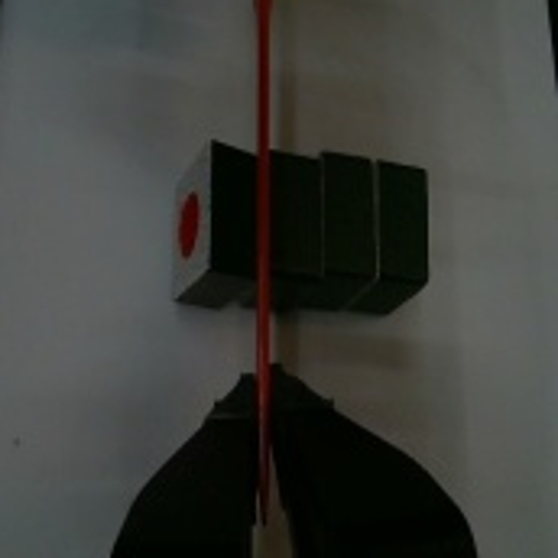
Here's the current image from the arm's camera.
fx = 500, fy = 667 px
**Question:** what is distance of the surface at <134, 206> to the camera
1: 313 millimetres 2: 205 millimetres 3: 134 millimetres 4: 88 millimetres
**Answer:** 2

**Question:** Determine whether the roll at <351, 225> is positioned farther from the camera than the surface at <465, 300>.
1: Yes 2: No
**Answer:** 2

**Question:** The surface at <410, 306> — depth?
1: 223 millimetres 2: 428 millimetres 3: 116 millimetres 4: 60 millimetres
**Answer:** 1

